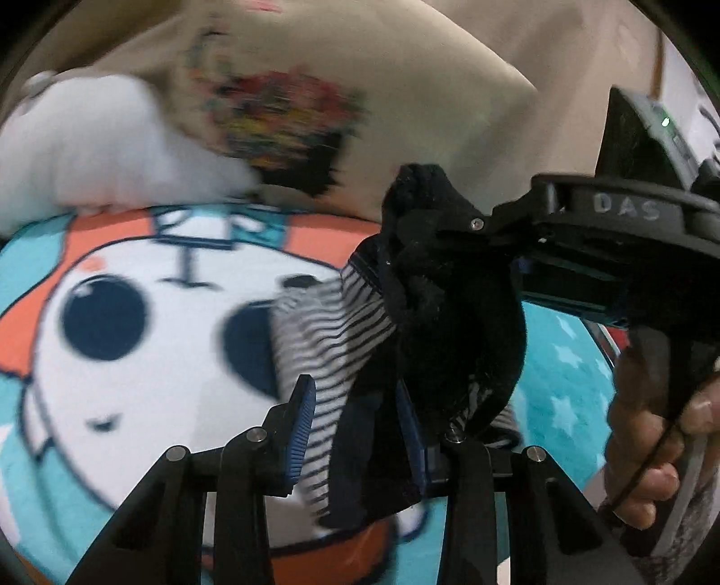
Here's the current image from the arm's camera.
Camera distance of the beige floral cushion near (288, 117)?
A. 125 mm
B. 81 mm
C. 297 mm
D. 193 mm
D
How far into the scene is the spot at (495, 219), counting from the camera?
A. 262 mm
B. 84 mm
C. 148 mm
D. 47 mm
B
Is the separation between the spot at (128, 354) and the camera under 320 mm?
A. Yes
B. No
A
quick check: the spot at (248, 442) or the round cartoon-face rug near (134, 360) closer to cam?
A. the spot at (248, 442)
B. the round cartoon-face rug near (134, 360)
A
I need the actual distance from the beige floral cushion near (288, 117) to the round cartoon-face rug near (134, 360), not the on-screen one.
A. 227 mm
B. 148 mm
A
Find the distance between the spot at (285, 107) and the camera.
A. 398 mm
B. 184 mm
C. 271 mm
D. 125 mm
B
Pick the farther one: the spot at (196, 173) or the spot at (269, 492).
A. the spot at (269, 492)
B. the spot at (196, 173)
B
